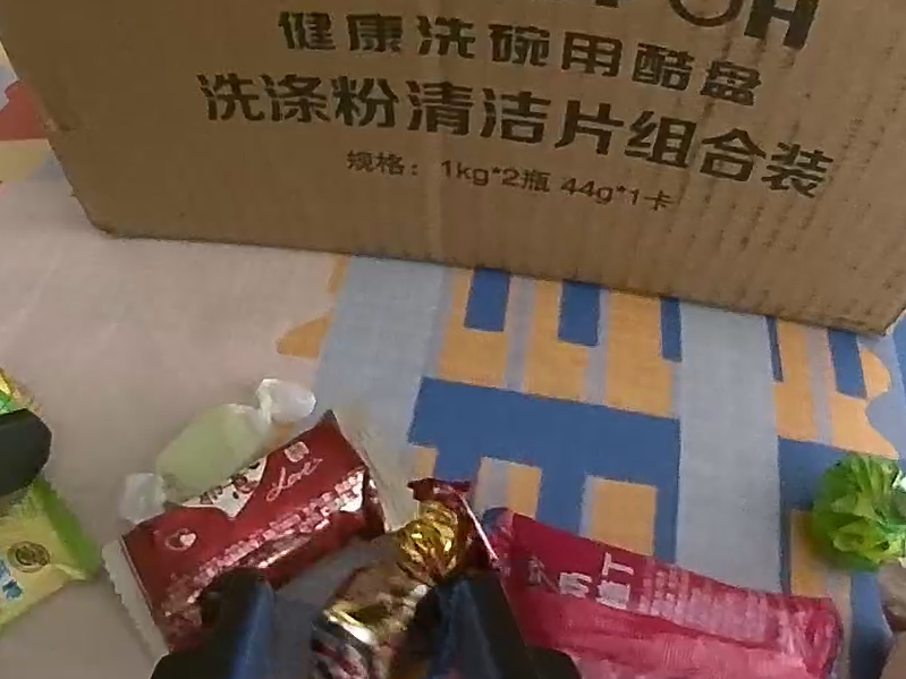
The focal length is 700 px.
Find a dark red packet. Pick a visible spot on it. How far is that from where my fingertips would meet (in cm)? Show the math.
Where the fingertips would meet: pixel (370, 597), depth ≈ 12.9 cm
Dark red packet: pixel (263, 533), depth ≈ 12.5 cm
Forward = object depth − fingertip depth = 12.5 − 12.9 = -0.4 cm
Right of the fingertips ≈ -1.9 cm
Down from the fingertips ≈ -1.3 cm
Straight-line distance = √(forward² + right² + down²) = √((-0.4)² + (-1.9)² + (-1.3)²) = 2.3 cm
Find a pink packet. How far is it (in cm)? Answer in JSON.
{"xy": [682, 644], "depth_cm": 10.8}
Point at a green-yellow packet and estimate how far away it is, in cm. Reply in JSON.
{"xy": [5, 570], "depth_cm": 13.0}
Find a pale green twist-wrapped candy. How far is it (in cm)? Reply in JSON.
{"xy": [205, 443], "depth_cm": 15.2}
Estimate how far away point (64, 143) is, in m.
0.158
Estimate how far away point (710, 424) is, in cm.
14.7
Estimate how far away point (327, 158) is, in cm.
14.8
